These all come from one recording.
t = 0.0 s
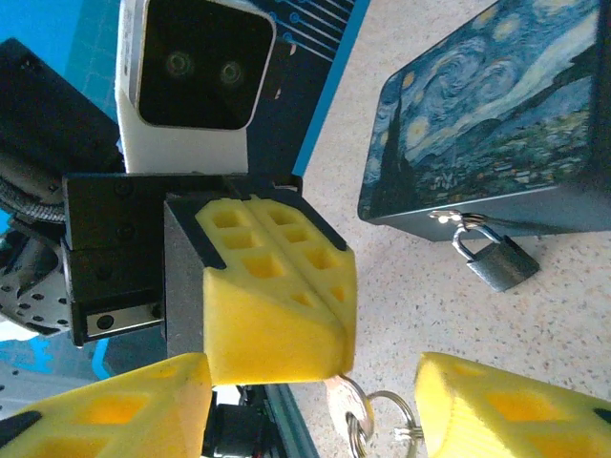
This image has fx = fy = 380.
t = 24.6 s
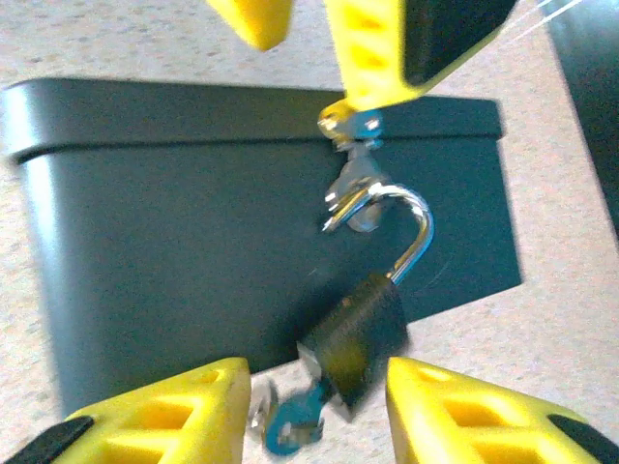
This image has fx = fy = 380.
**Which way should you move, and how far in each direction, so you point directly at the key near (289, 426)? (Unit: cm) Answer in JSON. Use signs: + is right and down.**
{"right_cm": -0.7, "down_cm": 1.0}

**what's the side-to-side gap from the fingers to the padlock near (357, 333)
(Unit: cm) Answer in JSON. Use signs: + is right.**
{"right_cm": 1.0}

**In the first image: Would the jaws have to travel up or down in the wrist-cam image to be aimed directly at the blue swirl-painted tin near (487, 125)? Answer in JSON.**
{"answer": "up"}

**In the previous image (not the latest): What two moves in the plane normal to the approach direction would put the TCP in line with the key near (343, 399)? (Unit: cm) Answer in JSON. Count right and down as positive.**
{"right_cm": 0.8, "down_cm": 0.8}

